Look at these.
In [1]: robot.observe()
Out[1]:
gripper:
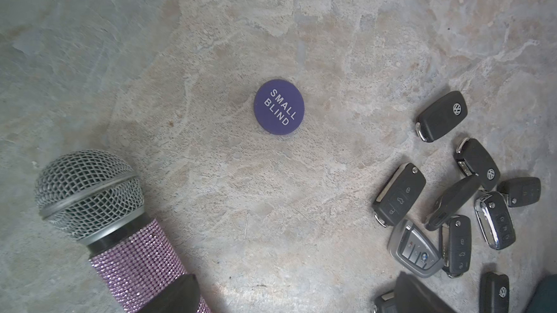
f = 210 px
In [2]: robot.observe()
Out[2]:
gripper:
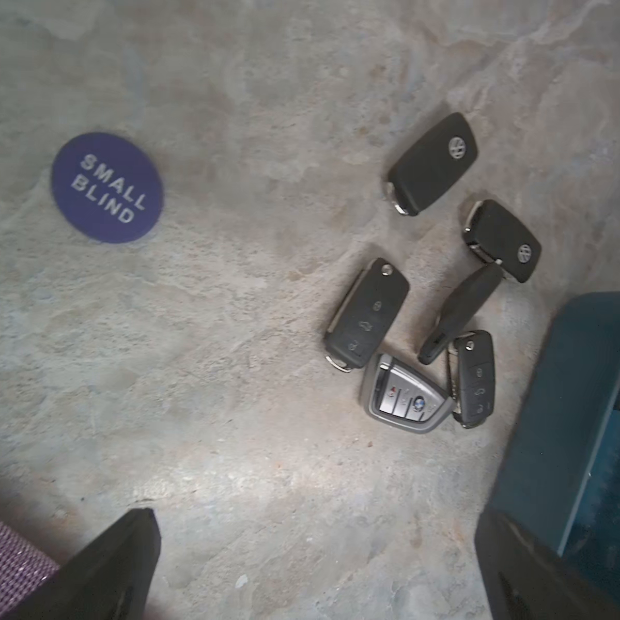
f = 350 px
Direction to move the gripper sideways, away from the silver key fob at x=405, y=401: left.
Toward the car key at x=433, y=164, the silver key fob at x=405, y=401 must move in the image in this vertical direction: up.
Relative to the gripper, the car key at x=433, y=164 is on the right.
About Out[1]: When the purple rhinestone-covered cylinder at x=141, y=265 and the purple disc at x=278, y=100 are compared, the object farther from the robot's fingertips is the purple disc.
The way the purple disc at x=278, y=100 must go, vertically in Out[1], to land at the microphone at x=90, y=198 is down.
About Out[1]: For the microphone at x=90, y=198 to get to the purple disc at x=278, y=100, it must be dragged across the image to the right.
